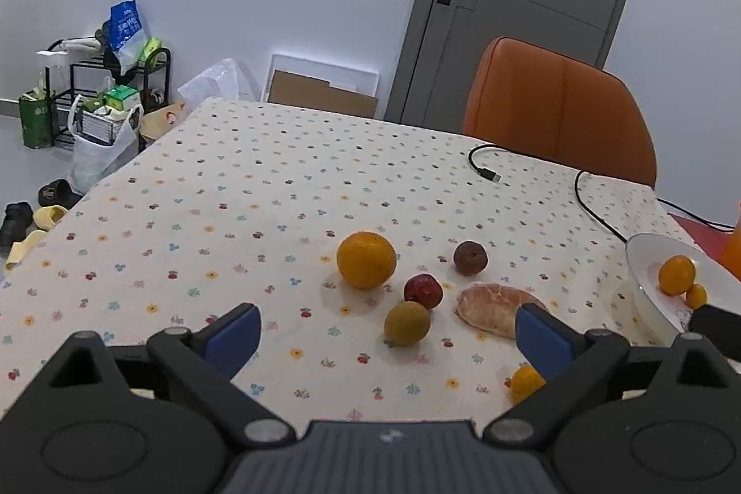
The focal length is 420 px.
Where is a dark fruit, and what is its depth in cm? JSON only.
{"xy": [471, 256], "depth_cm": 31.0}
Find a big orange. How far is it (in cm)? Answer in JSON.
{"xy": [366, 259], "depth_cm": 26.2}
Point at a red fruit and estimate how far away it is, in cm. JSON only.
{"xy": [424, 290], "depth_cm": 26.1}
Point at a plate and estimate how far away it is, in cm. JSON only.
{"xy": [727, 283], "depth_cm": 34.8}
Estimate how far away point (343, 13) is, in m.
1.563
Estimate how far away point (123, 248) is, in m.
0.244
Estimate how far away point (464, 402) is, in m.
0.213
